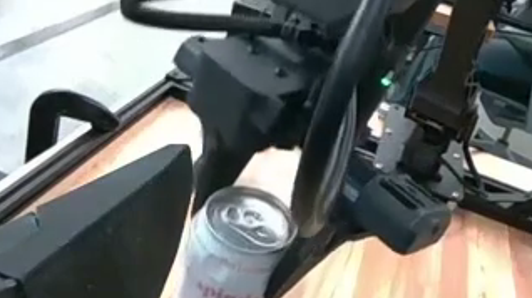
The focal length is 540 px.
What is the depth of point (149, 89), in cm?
75.4
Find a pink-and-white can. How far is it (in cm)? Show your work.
Location: (243, 230)
Endpoints: (184, 260), (266, 283)
Span in the image = sqrt((266 - 184)**2 + (283 - 260)**2) = 85 px
Physical span ~ 4.8 cm
Distance from the camera = focal length * physical span / span in the image = 540 * 4.8 / 85 = 30.5 cm
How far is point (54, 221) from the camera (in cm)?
7.3
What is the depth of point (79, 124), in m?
0.649
